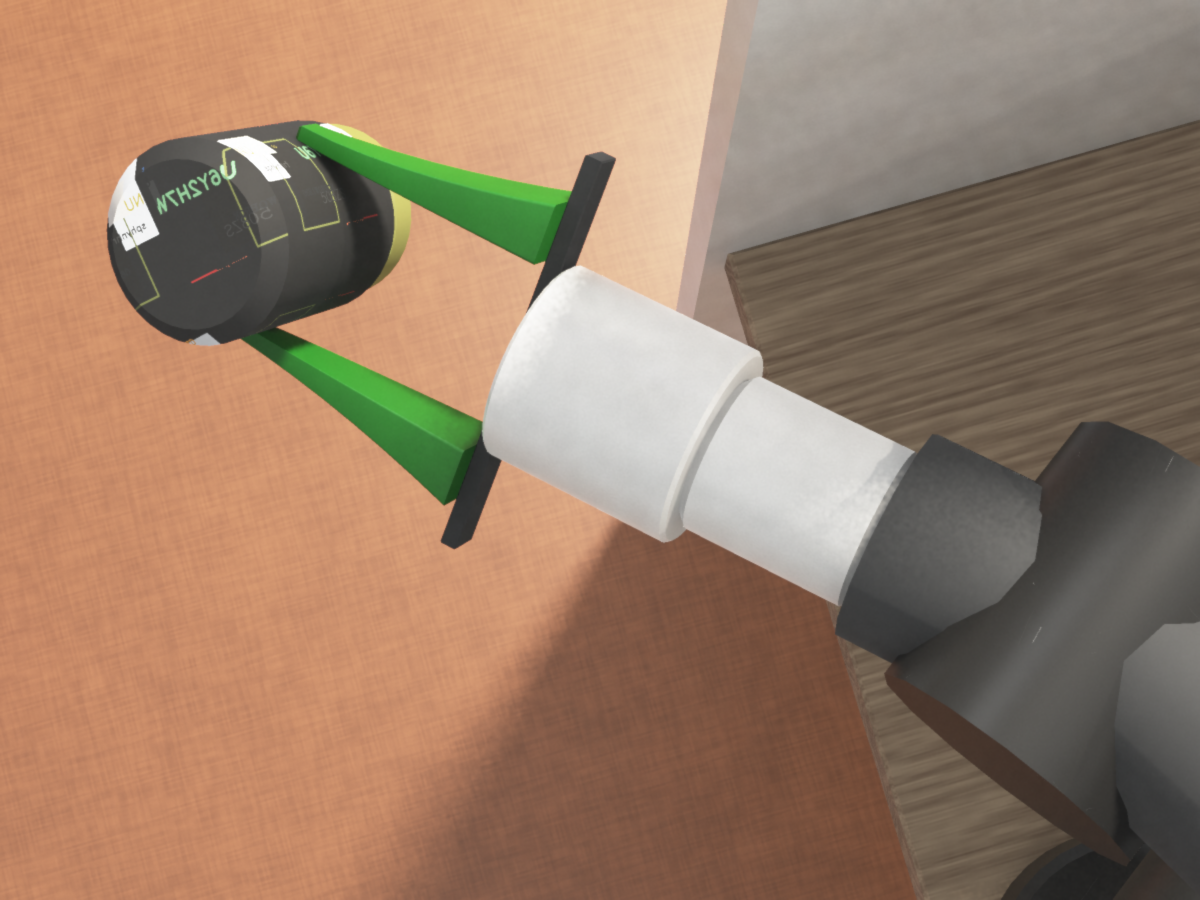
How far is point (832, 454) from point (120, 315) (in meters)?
1.20

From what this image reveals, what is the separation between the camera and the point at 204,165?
655 millimetres

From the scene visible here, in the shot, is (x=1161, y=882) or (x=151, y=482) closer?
(x=1161, y=882)

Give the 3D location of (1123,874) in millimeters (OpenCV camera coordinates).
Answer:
(205, 166, 858)

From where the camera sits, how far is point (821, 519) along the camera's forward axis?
2.079 ft

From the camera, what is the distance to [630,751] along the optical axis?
169.4 centimetres

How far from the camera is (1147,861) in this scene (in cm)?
78.4

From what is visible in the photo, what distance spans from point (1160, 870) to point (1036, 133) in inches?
11.57

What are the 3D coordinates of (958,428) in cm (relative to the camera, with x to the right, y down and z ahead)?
(15.0, -0.9, 91.8)

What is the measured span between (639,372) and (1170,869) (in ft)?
0.92

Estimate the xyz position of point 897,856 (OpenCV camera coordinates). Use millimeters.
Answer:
(228, 312, 1683)

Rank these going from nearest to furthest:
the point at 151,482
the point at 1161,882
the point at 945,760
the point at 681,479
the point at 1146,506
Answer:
1. the point at 1146,506
2. the point at 681,479
3. the point at 1161,882
4. the point at 945,760
5. the point at 151,482

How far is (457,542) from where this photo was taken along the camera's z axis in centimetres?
70.0

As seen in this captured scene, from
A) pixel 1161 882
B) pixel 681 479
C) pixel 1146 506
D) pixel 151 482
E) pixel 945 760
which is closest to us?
pixel 1146 506

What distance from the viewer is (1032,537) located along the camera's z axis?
61.7 cm

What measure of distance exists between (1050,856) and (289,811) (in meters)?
0.92

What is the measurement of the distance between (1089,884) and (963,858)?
5.6 centimetres

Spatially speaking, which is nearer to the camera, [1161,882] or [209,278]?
[209,278]

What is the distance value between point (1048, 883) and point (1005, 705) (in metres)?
0.29

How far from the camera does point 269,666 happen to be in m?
1.70

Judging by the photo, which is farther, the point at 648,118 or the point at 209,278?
the point at 648,118

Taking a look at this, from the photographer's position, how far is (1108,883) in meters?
0.86

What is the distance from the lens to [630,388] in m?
0.64
